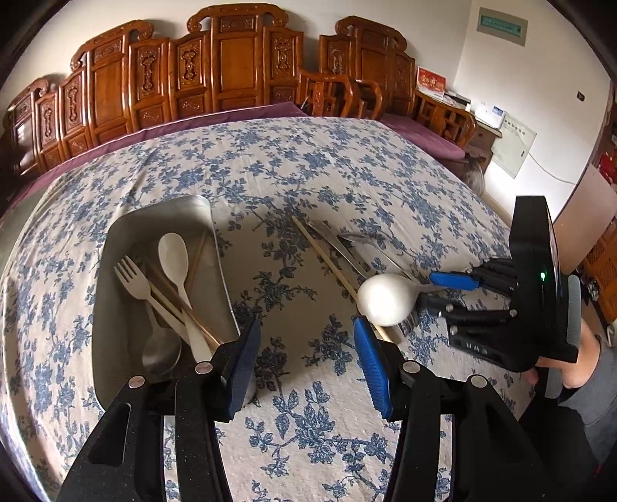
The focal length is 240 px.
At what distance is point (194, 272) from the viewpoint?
0.230 metres

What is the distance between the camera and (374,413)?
162 millimetres

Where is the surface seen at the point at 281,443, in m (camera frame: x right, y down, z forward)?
(-0.020, 0.137, 0.141)

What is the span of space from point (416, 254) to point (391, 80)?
1.491 meters

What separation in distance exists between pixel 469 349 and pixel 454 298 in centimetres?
11.6

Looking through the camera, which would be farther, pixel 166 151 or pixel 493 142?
pixel 493 142

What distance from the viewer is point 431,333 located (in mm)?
215

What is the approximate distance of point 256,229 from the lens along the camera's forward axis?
282mm

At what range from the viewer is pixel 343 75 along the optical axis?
64.9 cm

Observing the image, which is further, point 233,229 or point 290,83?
point 290,83

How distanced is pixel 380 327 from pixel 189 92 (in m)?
1.286

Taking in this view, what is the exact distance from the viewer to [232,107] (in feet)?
3.232

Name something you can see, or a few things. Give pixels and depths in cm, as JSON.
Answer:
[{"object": "white ladle-like spoon", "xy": [386, 299], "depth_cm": 20.9}, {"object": "white fork", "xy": [133, 282], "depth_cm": 19.1}, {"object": "metal spoon", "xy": [162, 348], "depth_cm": 16.5}, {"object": "table cloth", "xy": [309, 162], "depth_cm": 40.6}, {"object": "grey metal tray", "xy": [116, 239], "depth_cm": 19.2}]

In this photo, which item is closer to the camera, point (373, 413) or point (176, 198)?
point (373, 413)

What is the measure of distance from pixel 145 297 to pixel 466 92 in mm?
2294

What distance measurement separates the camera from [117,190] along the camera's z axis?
31.7 centimetres

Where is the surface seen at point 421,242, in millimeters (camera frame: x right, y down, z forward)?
(157, -28, 301)

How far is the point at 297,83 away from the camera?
39.51 inches
